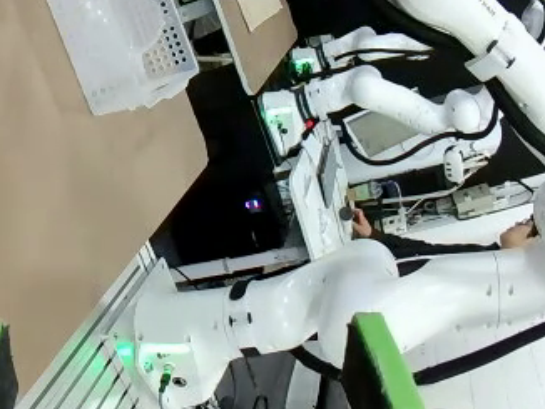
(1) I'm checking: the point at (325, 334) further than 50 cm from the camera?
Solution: yes
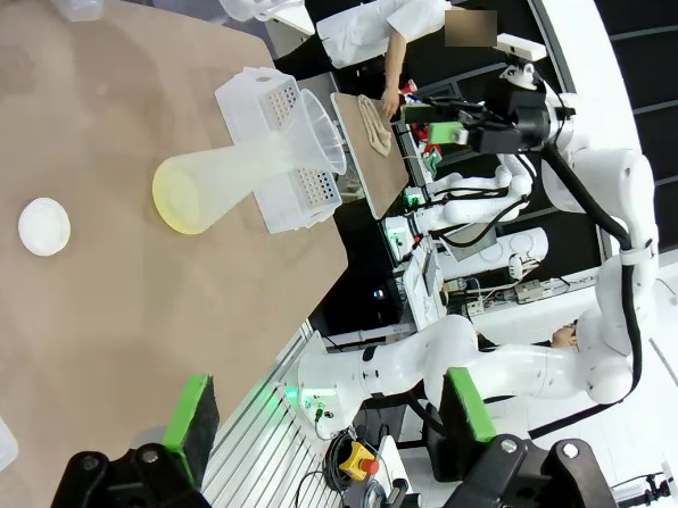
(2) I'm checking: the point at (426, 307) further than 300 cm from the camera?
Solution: no
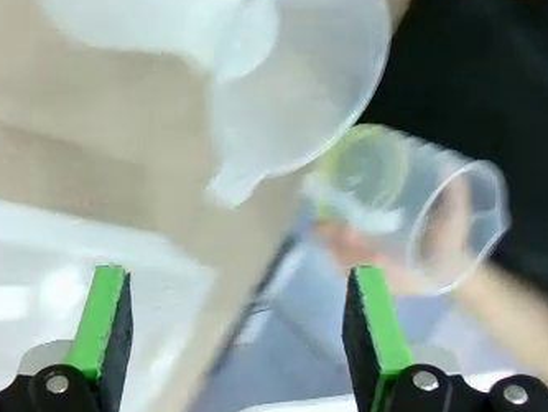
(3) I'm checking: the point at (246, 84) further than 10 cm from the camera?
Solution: yes
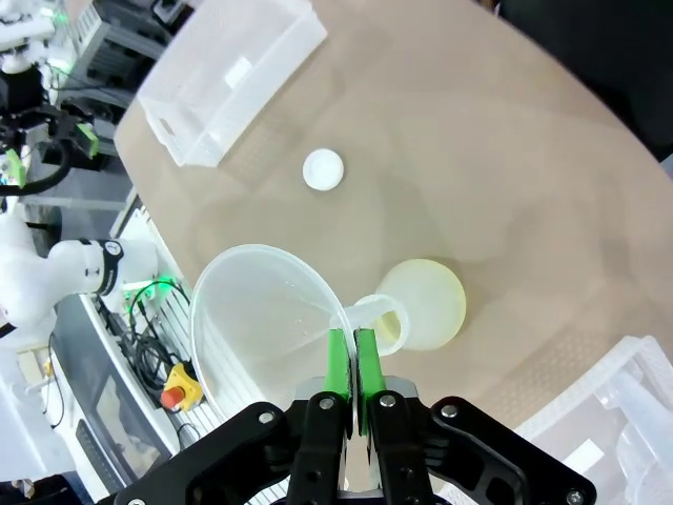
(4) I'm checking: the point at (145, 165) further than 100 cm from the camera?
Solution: no
